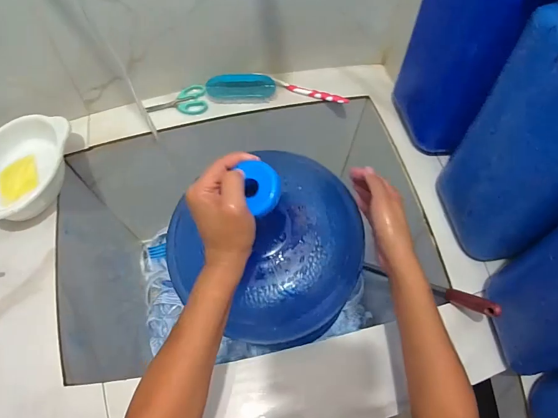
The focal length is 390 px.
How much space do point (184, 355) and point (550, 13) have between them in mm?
493

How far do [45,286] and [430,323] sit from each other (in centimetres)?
54.3

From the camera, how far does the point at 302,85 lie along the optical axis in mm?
687

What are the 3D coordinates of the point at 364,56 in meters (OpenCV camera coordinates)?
(0.172, -0.305, 0.709)

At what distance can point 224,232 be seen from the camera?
0.336 metres

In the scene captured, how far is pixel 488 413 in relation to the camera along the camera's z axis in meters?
0.534

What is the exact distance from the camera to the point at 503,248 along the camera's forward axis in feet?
1.576

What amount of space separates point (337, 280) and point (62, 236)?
0.451m

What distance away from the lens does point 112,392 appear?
443 millimetres

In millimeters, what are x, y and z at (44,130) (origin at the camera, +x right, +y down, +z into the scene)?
(-386, -139, 546)

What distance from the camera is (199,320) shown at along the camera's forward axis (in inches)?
13.14

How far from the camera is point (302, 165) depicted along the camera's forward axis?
50.4 cm

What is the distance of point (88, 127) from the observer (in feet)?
2.147

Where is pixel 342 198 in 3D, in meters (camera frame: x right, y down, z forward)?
(0.081, -0.013, 0.491)

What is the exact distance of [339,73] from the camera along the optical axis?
71.6 cm
